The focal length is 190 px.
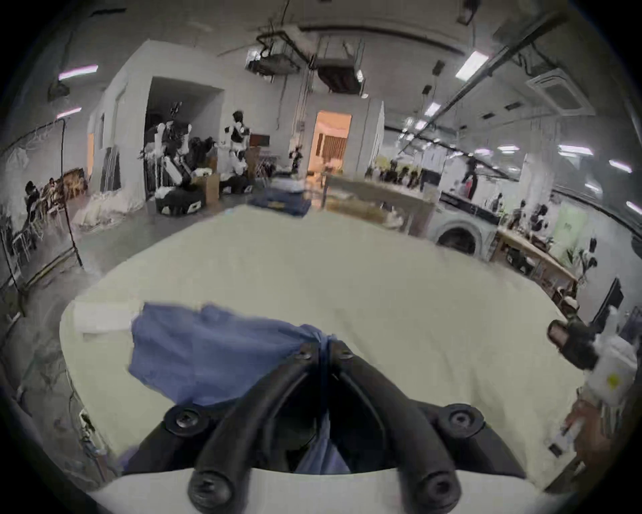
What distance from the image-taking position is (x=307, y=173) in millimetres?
6141

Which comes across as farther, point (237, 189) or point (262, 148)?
point (262, 148)

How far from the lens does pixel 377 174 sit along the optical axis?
2.479 m

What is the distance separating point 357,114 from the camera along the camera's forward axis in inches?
188.81

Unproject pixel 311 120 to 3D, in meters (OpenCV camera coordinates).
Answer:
(-0.329, -4.473, 5.192)

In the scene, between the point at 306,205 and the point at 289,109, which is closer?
the point at 306,205

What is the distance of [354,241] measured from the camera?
0.701m

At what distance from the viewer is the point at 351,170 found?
567.0cm

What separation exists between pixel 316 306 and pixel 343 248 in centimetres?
29.0

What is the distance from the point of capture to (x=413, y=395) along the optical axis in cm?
22.8

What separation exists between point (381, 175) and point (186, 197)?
103.08 inches

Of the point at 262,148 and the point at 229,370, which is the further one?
the point at 262,148

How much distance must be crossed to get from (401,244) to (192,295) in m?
0.769

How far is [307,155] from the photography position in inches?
227.38

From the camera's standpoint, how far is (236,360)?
0.591 ft

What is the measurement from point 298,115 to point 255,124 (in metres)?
1.403

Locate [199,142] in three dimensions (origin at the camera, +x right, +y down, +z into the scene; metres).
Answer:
(-2.632, -2.490, 3.093)

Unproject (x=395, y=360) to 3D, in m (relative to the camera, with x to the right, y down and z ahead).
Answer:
(0.130, 0.180, 0.286)

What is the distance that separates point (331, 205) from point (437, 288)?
139.8cm

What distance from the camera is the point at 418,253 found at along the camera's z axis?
2.403 feet

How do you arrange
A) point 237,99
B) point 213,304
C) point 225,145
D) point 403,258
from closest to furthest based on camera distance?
point 213,304 → point 403,258 → point 225,145 → point 237,99

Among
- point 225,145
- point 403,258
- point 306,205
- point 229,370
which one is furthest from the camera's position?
point 225,145

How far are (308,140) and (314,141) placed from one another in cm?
26.6
